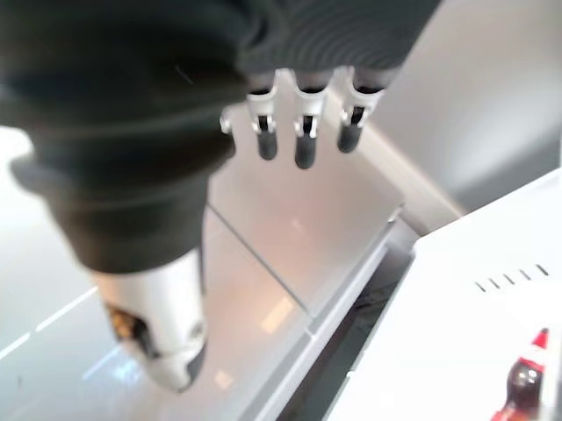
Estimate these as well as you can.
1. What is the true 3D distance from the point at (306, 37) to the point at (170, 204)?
0.063 m
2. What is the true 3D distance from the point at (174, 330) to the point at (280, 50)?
0.123 m
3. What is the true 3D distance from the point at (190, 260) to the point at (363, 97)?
0.107 m
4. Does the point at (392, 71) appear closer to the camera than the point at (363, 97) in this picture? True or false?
true
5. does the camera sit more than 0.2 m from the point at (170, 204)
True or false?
false
